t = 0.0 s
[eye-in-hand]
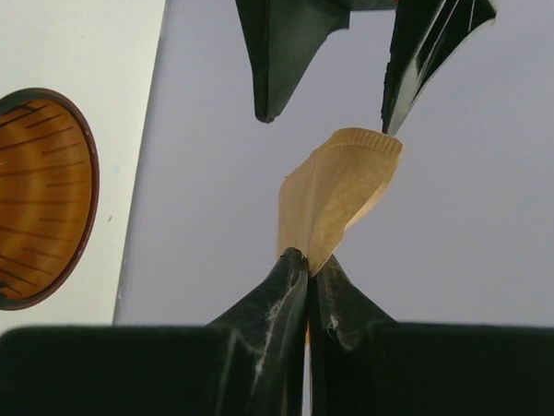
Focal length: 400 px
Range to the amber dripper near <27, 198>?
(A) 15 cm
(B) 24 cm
(B) 24 cm
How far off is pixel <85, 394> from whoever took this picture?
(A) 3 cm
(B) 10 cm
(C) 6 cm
(A) 3 cm
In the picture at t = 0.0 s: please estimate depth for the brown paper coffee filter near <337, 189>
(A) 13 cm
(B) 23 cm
(A) 13 cm
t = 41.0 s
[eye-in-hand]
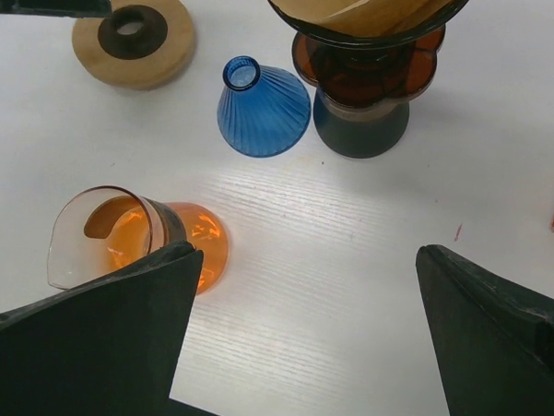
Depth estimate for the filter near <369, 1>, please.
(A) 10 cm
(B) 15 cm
(B) 15 cm
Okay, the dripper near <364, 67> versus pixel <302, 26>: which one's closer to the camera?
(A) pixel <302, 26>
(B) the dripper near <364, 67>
(A) pixel <302, 26>
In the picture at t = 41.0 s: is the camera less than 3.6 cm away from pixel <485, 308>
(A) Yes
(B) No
(B) No
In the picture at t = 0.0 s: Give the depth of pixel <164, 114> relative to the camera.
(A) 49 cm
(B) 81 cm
(B) 81 cm
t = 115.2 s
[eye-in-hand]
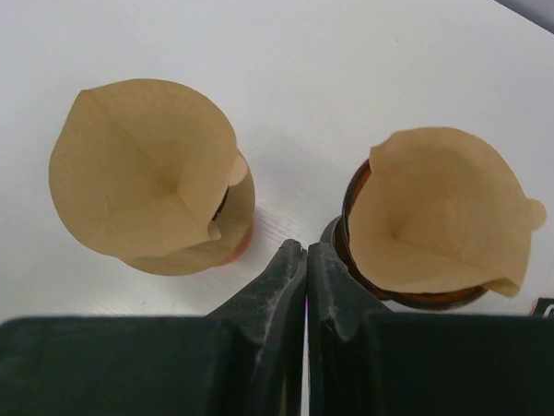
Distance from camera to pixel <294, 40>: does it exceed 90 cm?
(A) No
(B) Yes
(A) No
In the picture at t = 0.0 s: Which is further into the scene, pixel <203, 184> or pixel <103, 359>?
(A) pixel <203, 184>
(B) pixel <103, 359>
(A) pixel <203, 184>
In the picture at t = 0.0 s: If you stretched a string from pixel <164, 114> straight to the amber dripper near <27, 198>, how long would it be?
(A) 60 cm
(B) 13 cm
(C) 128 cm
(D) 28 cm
(A) 60 cm
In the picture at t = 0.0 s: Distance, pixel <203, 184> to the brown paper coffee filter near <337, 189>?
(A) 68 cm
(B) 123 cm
(A) 68 cm
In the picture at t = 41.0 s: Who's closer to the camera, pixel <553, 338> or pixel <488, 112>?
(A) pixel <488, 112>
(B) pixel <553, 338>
(B) pixel <553, 338>
